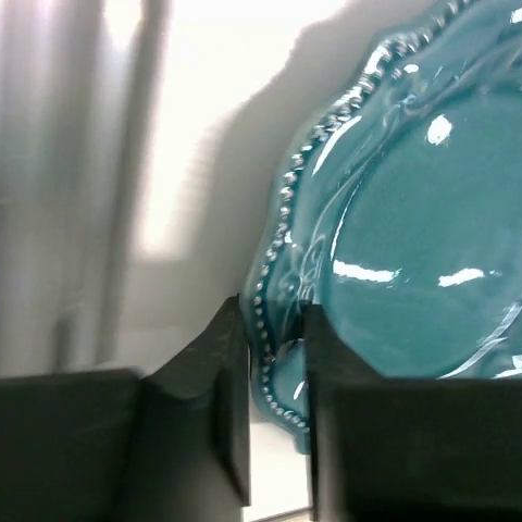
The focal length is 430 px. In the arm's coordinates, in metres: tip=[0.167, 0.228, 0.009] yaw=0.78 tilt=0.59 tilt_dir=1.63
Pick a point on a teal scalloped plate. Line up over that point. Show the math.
Teal scalloped plate: pixel (456, 206)
Spot straight below the gripper: (277, 302)
Offset right in the image ≈ 0.071 m
Offset up in the image ≈ 0.030 m
Image right, in the arm's axes = (cos(yaw), sin(yaw)) = (cos(0.78), sin(0.78)) = (0.711, 0.703)
Image up, in the arm's axes = (-sin(yaw), cos(yaw)) = (-0.703, 0.711)
Move = offset right × image right + offset up × image up = 0.071 × (0.711, 0.703) + 0.030 × (-0.703, 0.711) = (0.029, 0.071) m
Goal = tip + move = (0.167, 0.228) + (0.029, 0.071) = (0.196, 0.299) m
Length of the move = √(0.029² + 0.071²) = 0.077 m
Lined up already (within 0.02 m)? 0.077 ≥ 0.02, so no
